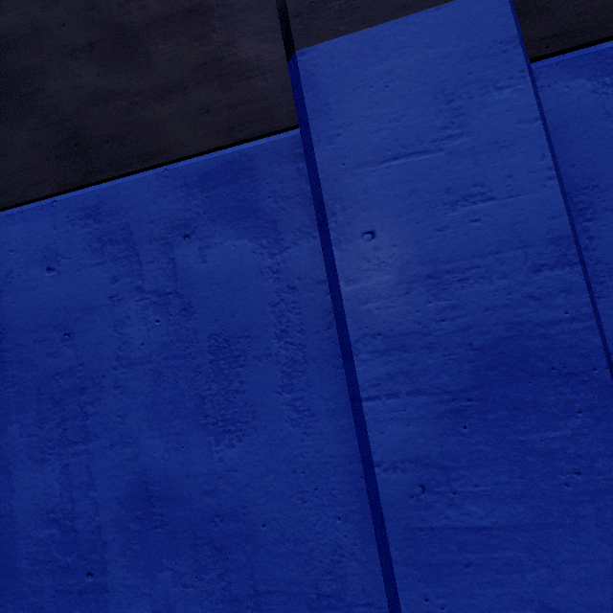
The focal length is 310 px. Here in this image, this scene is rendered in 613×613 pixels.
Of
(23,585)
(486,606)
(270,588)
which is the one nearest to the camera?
(486,606)

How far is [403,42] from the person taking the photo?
1.33 meters

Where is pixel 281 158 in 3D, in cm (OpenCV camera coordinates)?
(-16, -93, 192)

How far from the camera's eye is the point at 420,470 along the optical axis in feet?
3.92

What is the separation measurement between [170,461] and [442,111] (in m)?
2.34

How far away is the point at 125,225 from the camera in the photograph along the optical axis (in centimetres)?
206

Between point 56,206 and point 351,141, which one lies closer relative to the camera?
point 351,141

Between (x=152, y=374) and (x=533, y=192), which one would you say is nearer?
(x=533, y=192)

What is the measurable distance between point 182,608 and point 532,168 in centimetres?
290

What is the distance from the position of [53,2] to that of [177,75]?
50.0 inches

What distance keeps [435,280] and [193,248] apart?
1.47 m

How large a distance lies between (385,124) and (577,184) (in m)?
1.15

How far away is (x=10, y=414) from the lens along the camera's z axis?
82.7 inches

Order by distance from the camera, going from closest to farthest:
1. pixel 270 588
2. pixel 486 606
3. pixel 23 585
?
pixel 486 606 → pixel 270 588 → pixel 23 585

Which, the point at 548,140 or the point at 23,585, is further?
the point at 23,585

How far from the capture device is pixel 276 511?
5.79 feet

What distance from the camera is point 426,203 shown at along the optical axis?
1.26 metres

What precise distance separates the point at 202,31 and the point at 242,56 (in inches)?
14.5

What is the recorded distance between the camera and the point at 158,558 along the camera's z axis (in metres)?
1.86

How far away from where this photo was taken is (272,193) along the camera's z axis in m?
1.91

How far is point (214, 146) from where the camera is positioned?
78.7 inches

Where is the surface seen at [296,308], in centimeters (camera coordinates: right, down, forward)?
(-6, 1, 183)

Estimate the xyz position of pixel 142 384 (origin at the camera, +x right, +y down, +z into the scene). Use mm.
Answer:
(-1049, 499, 1958)
